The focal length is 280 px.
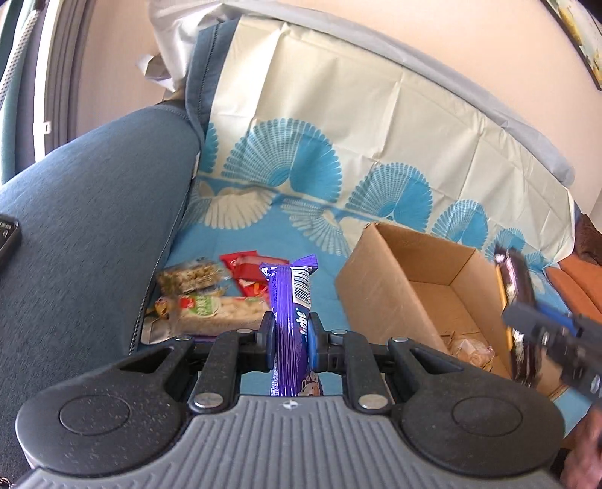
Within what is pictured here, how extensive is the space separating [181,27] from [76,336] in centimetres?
64.2

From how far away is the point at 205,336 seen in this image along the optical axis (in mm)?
294

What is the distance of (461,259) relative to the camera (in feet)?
1.60

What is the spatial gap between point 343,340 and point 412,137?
0.66 m

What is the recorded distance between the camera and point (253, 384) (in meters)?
0.27

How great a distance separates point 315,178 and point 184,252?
33.1 cm

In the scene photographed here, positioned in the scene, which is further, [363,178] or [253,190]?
[363,178]

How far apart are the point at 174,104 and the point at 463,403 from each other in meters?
0.67

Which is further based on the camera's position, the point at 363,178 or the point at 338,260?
the point at 363,178

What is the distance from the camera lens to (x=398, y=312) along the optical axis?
29.8 cm

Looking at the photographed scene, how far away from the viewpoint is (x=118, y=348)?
0.610 feet

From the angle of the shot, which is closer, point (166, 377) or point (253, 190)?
point (166, 377)

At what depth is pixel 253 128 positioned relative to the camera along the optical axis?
0.51 metres

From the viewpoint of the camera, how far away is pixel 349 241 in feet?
1.96

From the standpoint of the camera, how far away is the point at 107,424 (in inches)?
1.73

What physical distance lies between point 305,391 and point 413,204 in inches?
26.71

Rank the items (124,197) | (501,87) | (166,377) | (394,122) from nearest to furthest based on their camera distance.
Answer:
1. (166,377)
2. (124,197)
3. (394,122)
4. (501,87)

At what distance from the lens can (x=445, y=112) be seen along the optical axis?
0.60 metres

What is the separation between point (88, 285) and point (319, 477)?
7.38 inches

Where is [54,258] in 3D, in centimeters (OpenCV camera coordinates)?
(-15.7, 0.4, 13.5)

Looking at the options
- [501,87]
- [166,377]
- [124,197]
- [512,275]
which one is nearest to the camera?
[166,377]

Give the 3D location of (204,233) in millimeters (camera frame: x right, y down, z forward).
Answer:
(-149, -31, 457)

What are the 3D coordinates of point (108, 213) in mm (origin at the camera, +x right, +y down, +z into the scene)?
(-160, -34, 205)
